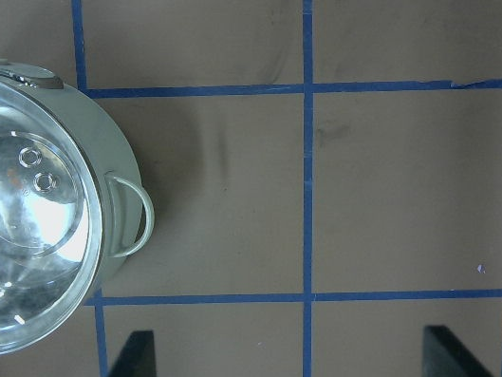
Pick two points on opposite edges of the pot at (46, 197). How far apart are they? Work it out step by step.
True span ≈ 22.3 cm
Edge pixels: (50, 72), (50, 332)
Apparent span = 332 - 72 = 260 px
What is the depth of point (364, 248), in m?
0.501
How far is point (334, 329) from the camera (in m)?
0.518
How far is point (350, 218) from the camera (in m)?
0.496
